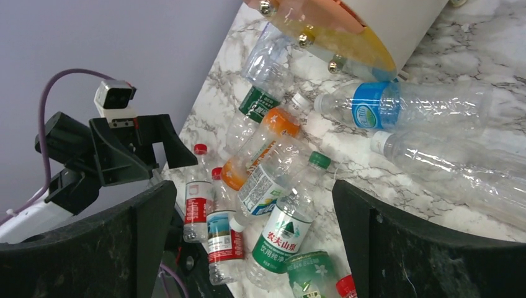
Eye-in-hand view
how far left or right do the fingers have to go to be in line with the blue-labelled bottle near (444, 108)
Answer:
Right 22.3 cm
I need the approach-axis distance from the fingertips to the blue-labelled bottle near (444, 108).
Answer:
15.8 cm
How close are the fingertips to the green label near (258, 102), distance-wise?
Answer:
38.3 cm
